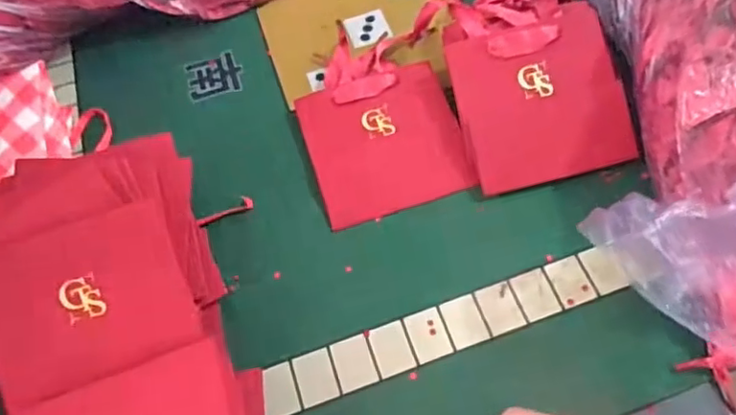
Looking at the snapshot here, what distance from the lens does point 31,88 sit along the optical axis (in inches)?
22.05

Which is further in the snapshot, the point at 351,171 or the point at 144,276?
the point at 351,171

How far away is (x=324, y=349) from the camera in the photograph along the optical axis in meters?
0.492

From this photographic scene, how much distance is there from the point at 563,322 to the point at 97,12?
0.520 meters

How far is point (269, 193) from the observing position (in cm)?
55.5

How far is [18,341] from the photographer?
43.5 centimetres

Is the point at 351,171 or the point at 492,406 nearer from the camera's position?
the point at 492,406

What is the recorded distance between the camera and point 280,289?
517 millimetres

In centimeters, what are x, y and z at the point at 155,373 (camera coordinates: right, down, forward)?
(-14.4, 11.2, 42.9)

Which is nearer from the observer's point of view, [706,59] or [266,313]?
[706,59]

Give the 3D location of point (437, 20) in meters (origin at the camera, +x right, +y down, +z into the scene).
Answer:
(0.074, -0.199, 0.639)

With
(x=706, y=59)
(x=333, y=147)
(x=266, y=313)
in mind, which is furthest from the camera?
(x=333, y=147)

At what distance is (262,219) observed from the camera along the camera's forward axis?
0.542m

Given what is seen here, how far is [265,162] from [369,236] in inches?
4.90

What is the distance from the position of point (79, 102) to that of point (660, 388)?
585 millimetres

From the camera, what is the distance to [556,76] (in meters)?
0.528

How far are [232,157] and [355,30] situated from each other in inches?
7.61

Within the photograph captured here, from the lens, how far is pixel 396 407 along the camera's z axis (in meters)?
0.469

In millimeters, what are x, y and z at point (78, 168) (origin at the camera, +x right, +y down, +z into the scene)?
(-218, -30, 467)

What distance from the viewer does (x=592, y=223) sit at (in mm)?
395

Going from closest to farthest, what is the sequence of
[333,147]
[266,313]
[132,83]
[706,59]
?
[706,59]
[266,313]
[333,147]
[132,83]

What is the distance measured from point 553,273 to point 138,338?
0.320 m

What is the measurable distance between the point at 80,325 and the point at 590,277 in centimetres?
38.5
